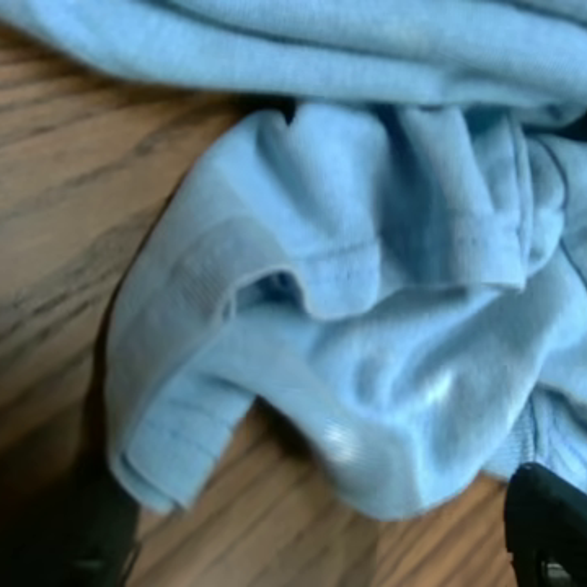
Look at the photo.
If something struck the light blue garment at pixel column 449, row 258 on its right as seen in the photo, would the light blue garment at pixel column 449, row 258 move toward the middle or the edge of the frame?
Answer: The middle.
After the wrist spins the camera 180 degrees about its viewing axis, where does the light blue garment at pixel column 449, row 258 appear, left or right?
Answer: Left.
